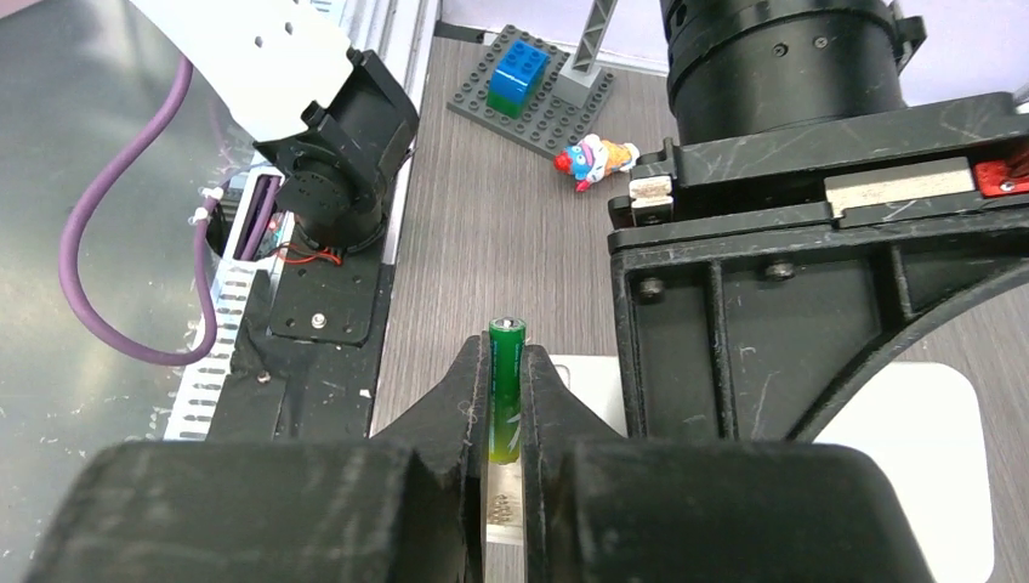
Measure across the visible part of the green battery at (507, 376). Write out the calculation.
Real size ≈ 3.7 cm
Endpoints: (507, 317), (507, 463)
Size in the image = 463 − 317 = 146 px
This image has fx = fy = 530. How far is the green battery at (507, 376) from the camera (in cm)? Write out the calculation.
Depth = focal length × real size / size in the image = 530 × 3.7 / 146 = 13.4 cm
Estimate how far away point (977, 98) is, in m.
0.107
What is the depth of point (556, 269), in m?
0.440
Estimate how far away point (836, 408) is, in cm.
11.6
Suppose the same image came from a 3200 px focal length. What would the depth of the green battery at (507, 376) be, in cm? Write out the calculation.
Depth = focal length × real size / size in the image = 3200 × 3.7 / 146 = 81.1 cm
